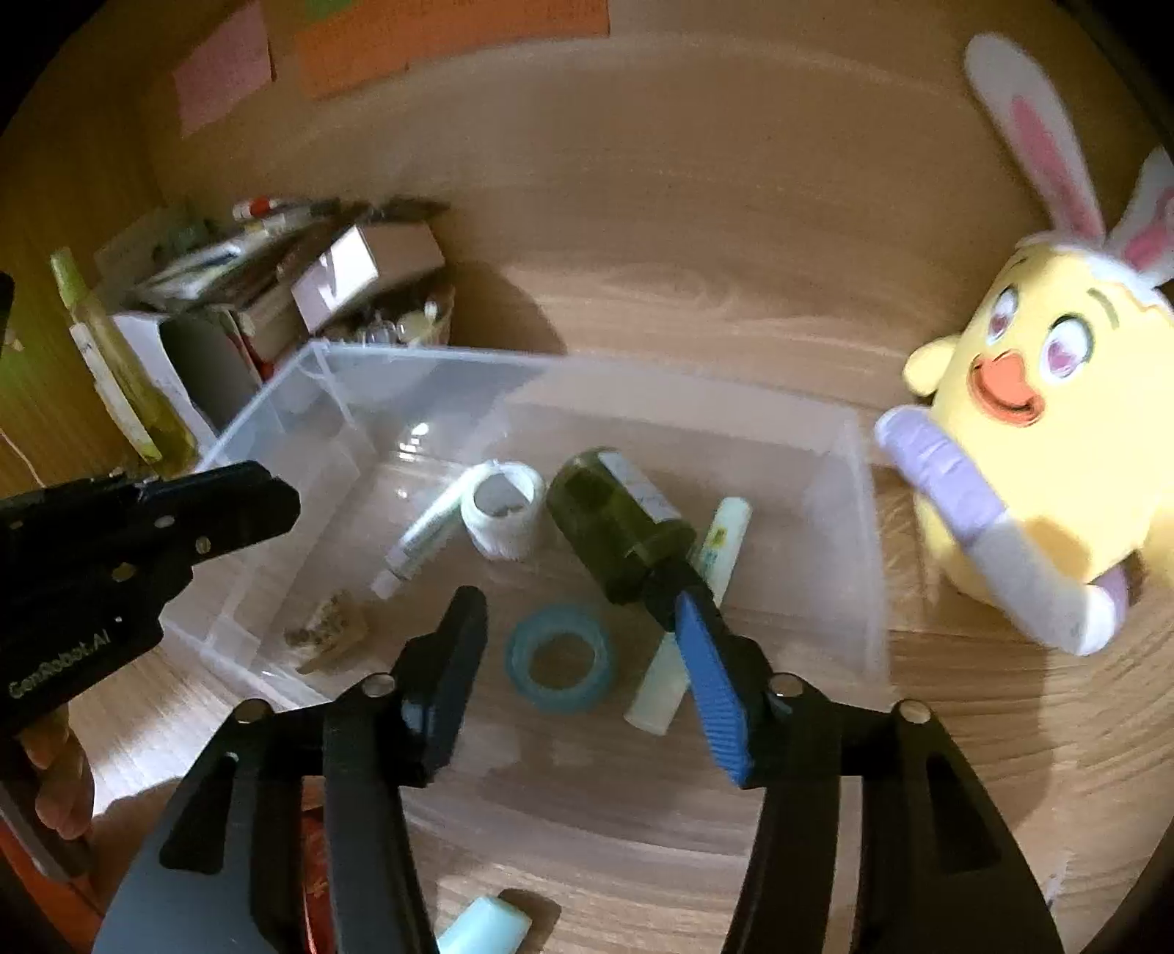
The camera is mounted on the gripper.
So how far away from us is the dark green bottle at pixel x=613, y=514 in this picture? No need to be exact.
0.16 m.
Can you tell how far the blue tape roll at pixel x=548, y=624 is from the camera? No need to be exact.
0.16 m.
What would you say the width of the blue tape roll at pixel x=548, y=624 is? No need to be exact.
0.04 m.
